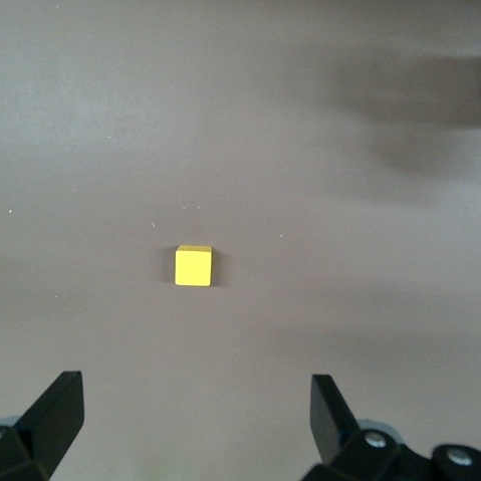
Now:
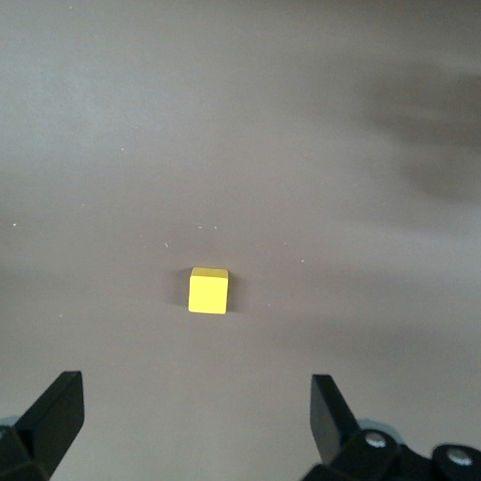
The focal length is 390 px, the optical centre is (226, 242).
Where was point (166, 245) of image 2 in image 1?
[153, 225]
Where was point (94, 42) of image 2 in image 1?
[81, 38]
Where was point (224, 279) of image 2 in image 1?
[207, 253]
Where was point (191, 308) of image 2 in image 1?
[177, 282]
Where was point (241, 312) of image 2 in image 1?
[226, 286]
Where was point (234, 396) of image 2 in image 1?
[222, 368]
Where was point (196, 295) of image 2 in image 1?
[182, 270]
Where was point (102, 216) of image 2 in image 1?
[93, 200]
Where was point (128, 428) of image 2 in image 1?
[122, 403]
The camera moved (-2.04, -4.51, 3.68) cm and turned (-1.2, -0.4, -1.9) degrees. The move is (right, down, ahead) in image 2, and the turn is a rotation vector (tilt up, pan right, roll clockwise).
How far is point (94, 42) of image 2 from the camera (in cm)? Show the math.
Match in image 1: (81, 38)
Lens distortion: small
Corrected for the turn = (81, 38) rotated by (1.2, 0.4, 1.9) degrees = (89, 23)
Shift in y = 23 − 42 = -19 px
Pixels from centre = 23 − 242 = -219 px
Depth = (focal length × move down − pixels from centre × move ahead) / shift = (390 × (-4.51) − (-219) × 3.68) / (-19) = (-1758.9 − (-805.92)) / (-19) = -952.98 / (-19) = 50.2 cm
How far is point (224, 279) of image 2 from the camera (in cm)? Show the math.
Match in image 1: (207, 253)
Lens distortion: small
Corrected for the turn = (207, 253) rotated by (1.2, 0.4, 1.9) degrees = (210, 244)
Shift in y = 244 − 279 = -35 px
Pixels from centre = 244 − 242 = 2 px
Depth = (focal length × move down − pixels from centre × move ahead) / shift = (390 × (-4.51) − 2 × 3.68) / (-35) = (-1758.9 − 7.36) / (-35) = -1766.26 / (-35) = 50.5 cm
